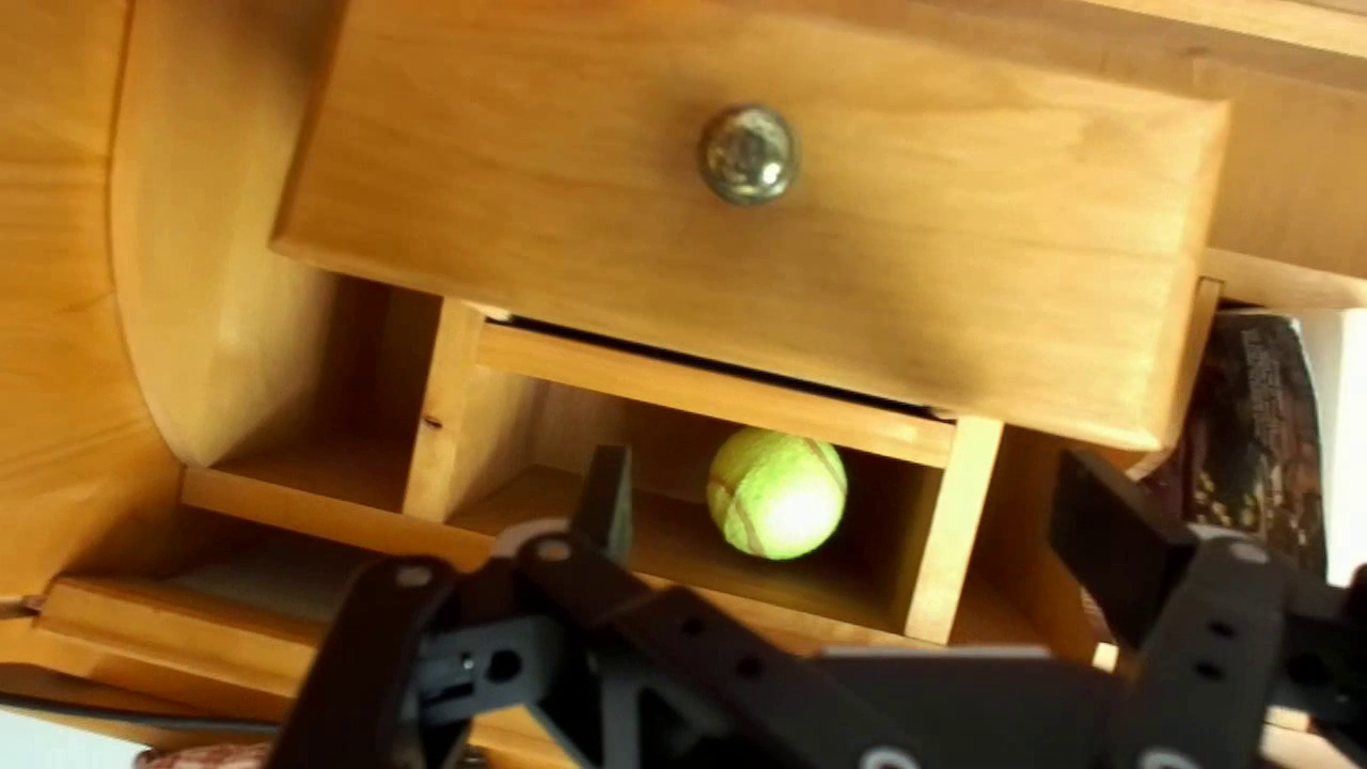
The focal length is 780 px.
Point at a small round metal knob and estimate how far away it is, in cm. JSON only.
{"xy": [748, 147], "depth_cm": 16.8}
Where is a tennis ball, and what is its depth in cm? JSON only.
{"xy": [775, 479], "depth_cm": 32.4}
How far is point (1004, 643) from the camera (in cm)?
33.4
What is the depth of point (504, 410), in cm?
36.3
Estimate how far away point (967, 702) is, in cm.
8.8
